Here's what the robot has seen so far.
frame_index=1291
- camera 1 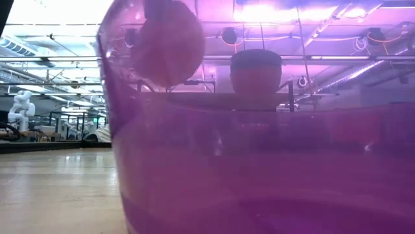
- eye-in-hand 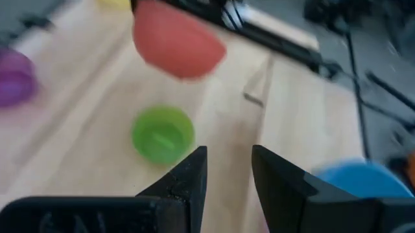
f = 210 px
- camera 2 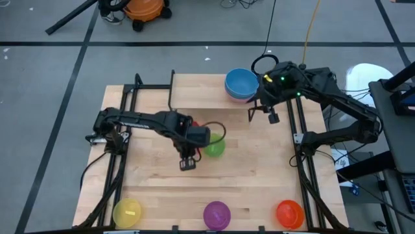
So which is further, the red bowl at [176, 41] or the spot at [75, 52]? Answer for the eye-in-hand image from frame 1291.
spot at [75, 52]
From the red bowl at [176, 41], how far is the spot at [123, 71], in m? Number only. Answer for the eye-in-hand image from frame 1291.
0.271
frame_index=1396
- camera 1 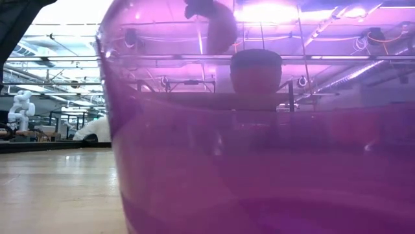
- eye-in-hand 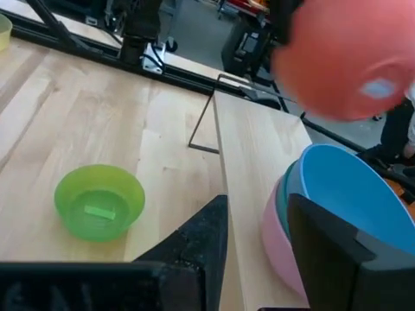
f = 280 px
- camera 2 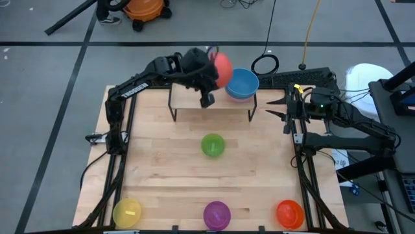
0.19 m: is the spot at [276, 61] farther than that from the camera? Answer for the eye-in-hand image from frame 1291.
Yes
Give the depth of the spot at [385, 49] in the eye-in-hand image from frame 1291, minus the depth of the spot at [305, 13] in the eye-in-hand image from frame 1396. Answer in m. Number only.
2.537
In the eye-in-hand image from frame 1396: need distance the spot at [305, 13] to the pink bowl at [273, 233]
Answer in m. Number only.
0.202
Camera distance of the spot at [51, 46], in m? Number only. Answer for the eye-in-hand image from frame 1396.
0.681
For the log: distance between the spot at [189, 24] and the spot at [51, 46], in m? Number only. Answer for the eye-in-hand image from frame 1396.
3.198
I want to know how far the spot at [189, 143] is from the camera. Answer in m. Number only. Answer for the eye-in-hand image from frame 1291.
0.421
